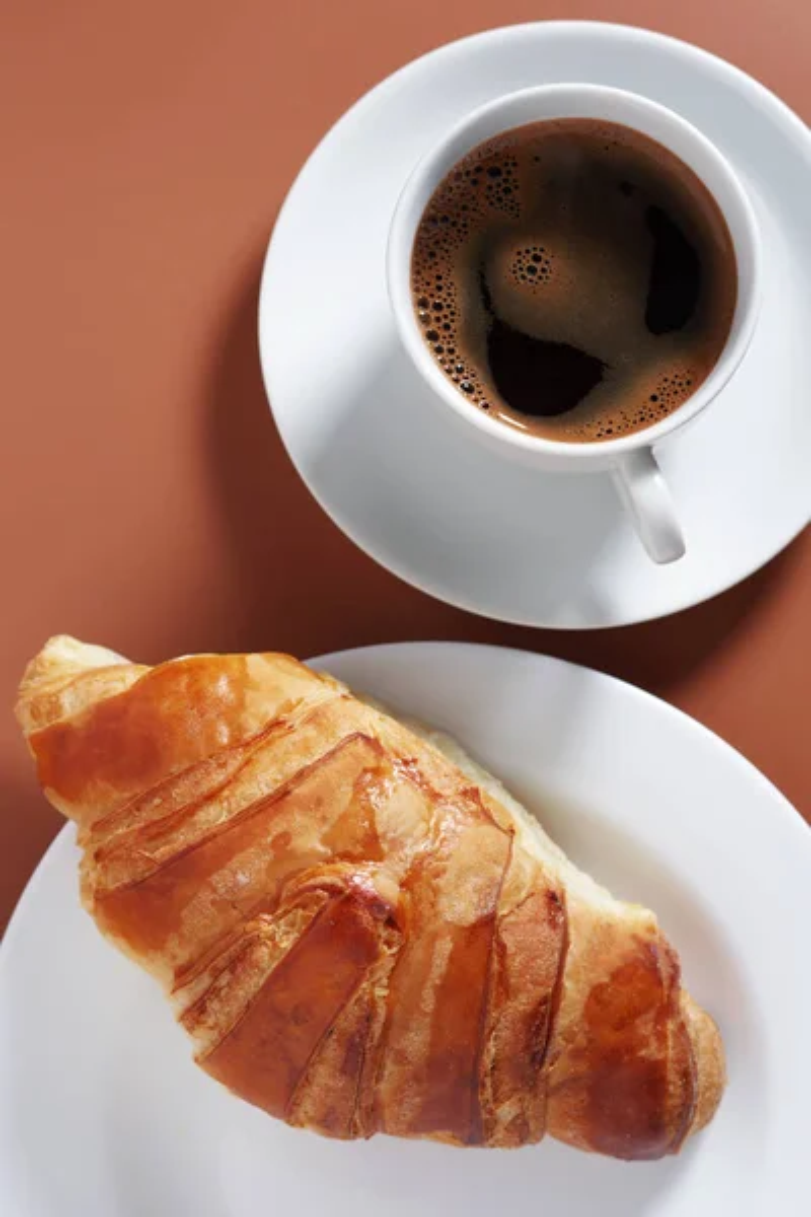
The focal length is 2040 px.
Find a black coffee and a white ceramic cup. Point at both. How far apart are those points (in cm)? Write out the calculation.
Black coffee: at (574, 280), depth ≈ 41.9 cm
White ceramic cup: at (639, 443), depth ≈ 39.8 cm
Offset across the image ≈ 3.7 cm
Depth offset = 41.9 - 39.8 = 2.1 cm
Distance = √(offset across the image² + depth offset²) = √(3.7² + 2.1²) = 4.3 cm
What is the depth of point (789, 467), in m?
0.433
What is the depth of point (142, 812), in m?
0.415
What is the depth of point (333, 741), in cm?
41.1
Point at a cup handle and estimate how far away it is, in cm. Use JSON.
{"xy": [649, 506], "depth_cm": 39.9}
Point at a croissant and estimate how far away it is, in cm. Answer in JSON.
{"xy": [363, 911], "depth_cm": 40.3}
